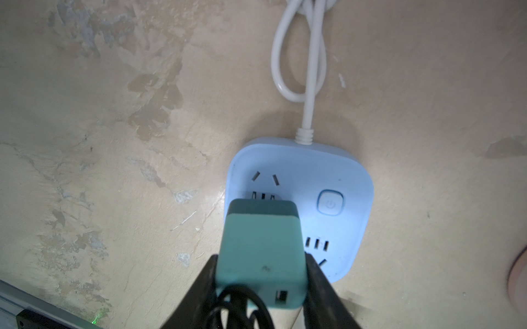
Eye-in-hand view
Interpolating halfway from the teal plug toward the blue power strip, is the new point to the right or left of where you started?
right
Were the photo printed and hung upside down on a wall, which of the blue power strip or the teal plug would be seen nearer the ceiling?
the teal plug
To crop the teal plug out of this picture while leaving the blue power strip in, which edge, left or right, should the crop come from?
left
